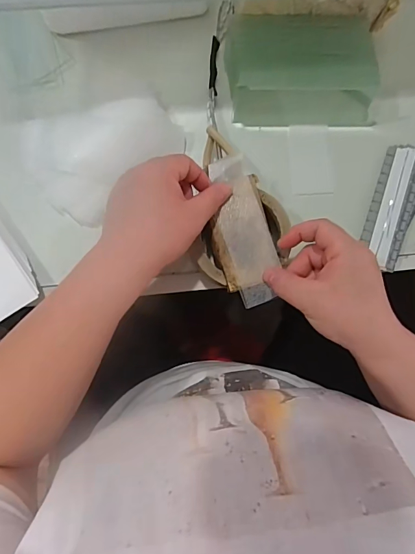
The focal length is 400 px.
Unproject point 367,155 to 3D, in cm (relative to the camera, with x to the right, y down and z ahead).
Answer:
(17.1, -13.0, 42.7)

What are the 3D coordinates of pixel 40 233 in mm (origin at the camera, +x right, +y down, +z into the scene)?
(-163, -43, 390)

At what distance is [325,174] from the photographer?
16.71 inches

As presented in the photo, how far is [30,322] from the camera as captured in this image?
0.307 meters

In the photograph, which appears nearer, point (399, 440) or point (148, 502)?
point (148, 502)

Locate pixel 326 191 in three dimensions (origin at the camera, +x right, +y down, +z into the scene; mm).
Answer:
(126, -91, 424)

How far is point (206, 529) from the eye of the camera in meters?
0.222

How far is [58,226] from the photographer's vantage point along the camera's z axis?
39.4 centimetres

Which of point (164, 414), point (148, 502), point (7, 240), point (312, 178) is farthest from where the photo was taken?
point (312, 178)

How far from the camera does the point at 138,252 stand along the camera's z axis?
0.982 ft

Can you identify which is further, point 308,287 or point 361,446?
point 308,287

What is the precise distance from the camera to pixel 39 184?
1.290 feet

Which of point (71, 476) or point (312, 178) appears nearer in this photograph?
point (71, 476)

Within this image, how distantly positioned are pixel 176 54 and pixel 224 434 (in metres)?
0.370

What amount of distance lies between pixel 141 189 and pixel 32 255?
0.156 m

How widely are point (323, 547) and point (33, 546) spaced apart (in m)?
0.160

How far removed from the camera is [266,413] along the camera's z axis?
0.300 metres

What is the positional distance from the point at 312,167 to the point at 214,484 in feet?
1.049

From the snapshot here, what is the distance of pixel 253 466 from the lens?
261 millimetres

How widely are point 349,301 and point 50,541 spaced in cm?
24.9

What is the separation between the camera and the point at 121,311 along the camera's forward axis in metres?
0.311

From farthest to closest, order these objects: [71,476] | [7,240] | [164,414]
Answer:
[7,240] > [164,414] > [71,476]

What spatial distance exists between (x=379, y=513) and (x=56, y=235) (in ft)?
1.131
